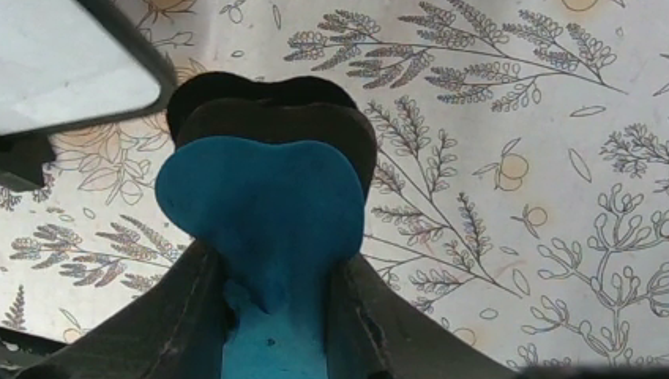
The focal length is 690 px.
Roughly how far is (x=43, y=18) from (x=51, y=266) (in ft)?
0.467

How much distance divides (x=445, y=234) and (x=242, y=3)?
0.109 m

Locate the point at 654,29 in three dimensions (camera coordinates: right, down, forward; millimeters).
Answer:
(101, -51, 223)

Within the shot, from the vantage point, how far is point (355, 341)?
92 mm

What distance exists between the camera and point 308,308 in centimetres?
13.0

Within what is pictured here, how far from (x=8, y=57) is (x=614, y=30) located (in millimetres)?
184

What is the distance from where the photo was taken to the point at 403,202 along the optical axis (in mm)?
250

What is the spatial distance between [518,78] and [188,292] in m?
0.161

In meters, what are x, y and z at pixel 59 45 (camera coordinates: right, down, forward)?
(-0.071, -0.037, 0.171)

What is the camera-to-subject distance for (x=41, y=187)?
0.794ft

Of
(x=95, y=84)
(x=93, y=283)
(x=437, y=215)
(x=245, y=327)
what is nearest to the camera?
(x=245, y=327)

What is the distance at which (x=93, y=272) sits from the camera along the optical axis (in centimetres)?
27.1

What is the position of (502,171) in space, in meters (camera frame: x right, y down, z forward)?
(0.058, -0.006, 0.243)

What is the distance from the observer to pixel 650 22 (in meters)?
0.223

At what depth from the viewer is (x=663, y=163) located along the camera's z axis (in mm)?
237

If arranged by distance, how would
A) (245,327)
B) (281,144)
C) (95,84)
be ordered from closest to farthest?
(281,144) < (245,327) < (95,84)

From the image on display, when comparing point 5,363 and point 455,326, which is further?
point 5,363

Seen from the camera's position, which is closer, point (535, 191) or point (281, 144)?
point (281, 144)

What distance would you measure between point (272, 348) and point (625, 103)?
156 mm

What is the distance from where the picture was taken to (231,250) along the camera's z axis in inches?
4.85

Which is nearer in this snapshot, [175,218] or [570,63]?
[175,218]

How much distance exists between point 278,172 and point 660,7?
6.45 inches

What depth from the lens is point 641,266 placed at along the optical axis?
0.250m
